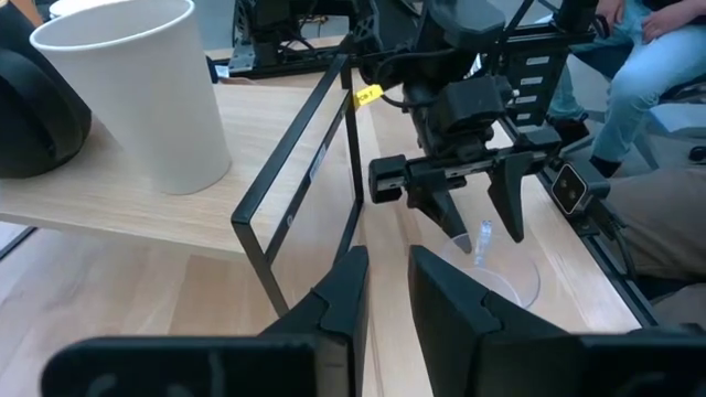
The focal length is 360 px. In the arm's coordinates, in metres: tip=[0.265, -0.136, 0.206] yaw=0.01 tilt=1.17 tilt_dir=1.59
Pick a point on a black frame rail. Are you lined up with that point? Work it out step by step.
Black frame rail: at (260, 257)
Where the gripper would land if it went straight down: below the image
Gap right in the image: about -0.067 m
Gap up in the image: about 0.060 m
Image right, in the arm's axes = (cos(yaw), sin(yaw)) = (cos(0.01), sin(0.01)) = (1.000, 0.010)
Image up, in the arm's axes = (-sin(yaw), cos(yaw)) = (-0.010, 1.000)
Move = gap right * image right + gap up * image up = -0.067 * (1.000, 0.010) + 0.060 * (-0.010, 1.000) = (-0.068, 0.059) m
Target = tip + move = (0.265, -0.136) + (-0.068, 0.059) = (0.197, -0.077) m
Distance to move = sqrt((-0.068)^2 + 0.059^2) = 0.090 m
Lined up (within 0.02 m)? 0.090 >= 0.02, so no
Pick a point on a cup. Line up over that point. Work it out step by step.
Cup: at (121, 47)
Where the gripper would land if it went straight down: below the image
Gap right in the image: about -0.120 m
Gap up in the image: about 0.104 m
Image right, in the arm's axes = (cos(yaw), sin(yaw)) = (cos(0.01), sin(0.01)) = (1.000, 0.010)
Image up, in the arm's axes = (-sin(yaw), cos(yaw)) = (-0.010, 1.000)
Move = gap right * image right + gap up * image up = -0.120 * (1.000, 0.010) + 0.104 * (-0.010, 1.000) = (-0.121, 0.103) m
Target = tip + move = (0.265, -0.136) + (-0.121, 0.103) = (0.144, -0.033) m
Distance to move = sqrt((-0.121)^2 + 0.103^2) = 0.159 m
Lined up before the move (within 0.02 m)? 0.159 >= 0.02, so no
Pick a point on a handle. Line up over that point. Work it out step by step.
Handle: at (23, 76)
Where the gripper would land if it went straight down: below the image
Gap right in the image: about -0.207 m
Gap up in the image: about 0.136 m
Image right, in the arm's axes = (cos(yaw), sin(yaw)) = (cos(0.01), sin(0.01)) = (1.000, 0.010)
Image up, in the arm's axes = (-sin(yaw), cos(yaw)) = (-0.010, 1.000)
Move = gap right * image right + gap up * image up = -0.207 * (1.000, 0.010) + 0.136 * (-0.010, 1.000) = (-0.208, 0.134) m
Target = tip + move = (0.265, -0.136) + (-0.208, 0.134) = (0.057, -0.002) m
Distance to move = sqrt((-0.208)^2 + 0.134^2) = 0.247 m
Lined up before the move (within 0.02 m)? 0.247 >= 0.02, so no
